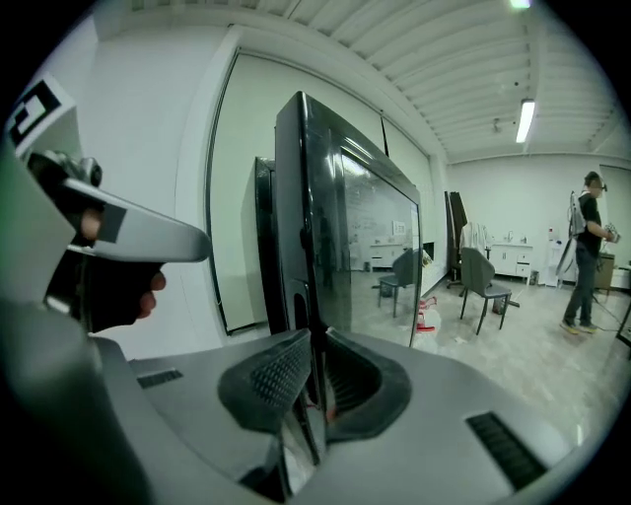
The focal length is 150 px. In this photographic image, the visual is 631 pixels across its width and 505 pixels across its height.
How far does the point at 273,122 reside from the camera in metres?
0.78

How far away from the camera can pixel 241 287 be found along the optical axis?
75.6 centimetres

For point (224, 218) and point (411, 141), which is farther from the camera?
point (411, 141)

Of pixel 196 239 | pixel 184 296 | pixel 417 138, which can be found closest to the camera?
pixel 196 239

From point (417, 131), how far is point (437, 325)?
2.74m

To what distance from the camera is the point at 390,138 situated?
1561 mm

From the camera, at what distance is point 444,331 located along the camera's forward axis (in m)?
1.13

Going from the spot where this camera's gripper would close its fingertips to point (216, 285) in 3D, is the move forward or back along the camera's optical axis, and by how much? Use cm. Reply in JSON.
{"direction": "forward", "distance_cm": 57.4}

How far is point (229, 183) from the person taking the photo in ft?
2.23

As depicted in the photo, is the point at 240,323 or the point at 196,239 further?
the point at 240,323

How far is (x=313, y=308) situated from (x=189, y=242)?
0.315 ft

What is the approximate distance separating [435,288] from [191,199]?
123.33 inches

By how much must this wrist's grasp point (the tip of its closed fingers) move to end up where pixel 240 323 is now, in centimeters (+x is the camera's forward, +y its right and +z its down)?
(65.2, -44.5, 35.1)

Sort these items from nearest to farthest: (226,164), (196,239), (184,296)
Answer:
1. (196,239)
2. (184,296)
3. (226,164)

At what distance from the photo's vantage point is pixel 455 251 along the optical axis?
223.3 centimetres

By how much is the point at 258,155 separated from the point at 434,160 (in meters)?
3.35

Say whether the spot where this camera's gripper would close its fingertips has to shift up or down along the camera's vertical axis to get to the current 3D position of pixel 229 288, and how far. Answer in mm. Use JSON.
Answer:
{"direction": "down", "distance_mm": 136}

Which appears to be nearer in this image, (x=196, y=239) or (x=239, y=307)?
(x=196, y=239)

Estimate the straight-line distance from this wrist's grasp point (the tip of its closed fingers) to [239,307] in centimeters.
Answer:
82.2

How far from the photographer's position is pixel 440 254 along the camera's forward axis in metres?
2.49

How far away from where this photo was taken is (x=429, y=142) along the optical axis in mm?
1961

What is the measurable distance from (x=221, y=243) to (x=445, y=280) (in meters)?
3.48

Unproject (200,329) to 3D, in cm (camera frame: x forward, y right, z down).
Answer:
(54.9, -55.6, 36.3)

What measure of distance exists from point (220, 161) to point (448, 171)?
4.36m

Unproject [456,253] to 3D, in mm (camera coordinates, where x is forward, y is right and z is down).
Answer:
(2185, 2592, 13)

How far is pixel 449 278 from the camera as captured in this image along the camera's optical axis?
2.40 metres

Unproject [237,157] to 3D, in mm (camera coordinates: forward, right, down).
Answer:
(685, -452, -535)
